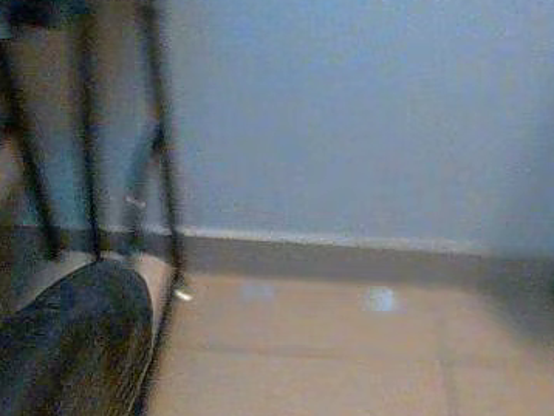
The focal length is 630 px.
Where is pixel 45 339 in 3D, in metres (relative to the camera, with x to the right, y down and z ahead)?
(-0.027, 0.015, 0.074)

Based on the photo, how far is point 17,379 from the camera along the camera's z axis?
68mm

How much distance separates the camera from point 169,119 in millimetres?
958

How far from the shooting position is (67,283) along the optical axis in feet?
0.289

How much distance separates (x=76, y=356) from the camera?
73 millimetres

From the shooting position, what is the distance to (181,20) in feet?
2.865

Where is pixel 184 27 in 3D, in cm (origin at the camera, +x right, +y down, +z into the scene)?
(-12.6, -24.9, 87.7)

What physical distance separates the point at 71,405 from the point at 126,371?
0.060 ft

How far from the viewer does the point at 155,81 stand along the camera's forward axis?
0.877 metres

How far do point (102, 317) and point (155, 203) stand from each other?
98.7 cm

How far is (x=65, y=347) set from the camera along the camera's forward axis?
7.3 cm

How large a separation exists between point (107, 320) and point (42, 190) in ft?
3.144

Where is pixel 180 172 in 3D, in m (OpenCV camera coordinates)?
(-0.157, -0.057, 1.031)

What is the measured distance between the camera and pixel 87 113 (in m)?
0.592

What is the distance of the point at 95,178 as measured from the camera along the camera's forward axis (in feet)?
2.113
